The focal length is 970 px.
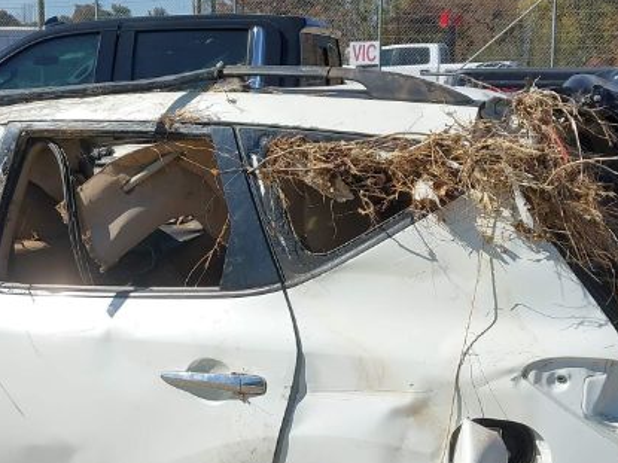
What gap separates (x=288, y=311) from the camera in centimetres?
244

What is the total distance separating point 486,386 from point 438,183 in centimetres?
51

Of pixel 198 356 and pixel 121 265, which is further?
pixel 121 265

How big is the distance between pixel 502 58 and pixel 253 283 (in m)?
17.4

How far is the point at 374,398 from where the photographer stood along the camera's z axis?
2.32 metres

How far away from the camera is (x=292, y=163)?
2556 mm

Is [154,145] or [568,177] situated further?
[154,145]

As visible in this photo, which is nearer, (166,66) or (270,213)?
(270,213)

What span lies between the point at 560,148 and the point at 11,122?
1595mm

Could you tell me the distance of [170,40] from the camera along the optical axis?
22.9 feet

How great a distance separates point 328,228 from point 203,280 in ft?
1.44

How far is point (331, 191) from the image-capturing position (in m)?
2.53

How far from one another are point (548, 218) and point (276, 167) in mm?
688

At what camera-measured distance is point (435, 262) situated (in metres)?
2.41

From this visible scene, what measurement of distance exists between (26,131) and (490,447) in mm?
1628

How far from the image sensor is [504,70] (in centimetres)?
890

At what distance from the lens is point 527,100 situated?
2.60 m

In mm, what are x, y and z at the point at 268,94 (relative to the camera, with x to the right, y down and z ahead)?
(-120, -402, 2843)

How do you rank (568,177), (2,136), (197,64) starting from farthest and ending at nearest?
(197,64)
(2,136)
(568,177)

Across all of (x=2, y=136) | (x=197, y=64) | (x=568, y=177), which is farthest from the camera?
(x=197, y=64)

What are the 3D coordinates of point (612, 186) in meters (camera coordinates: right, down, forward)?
(0.79, -0.12, 2.66)

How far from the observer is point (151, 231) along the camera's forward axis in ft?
9.85

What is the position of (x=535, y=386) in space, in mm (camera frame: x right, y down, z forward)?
(504, 349, 2253)
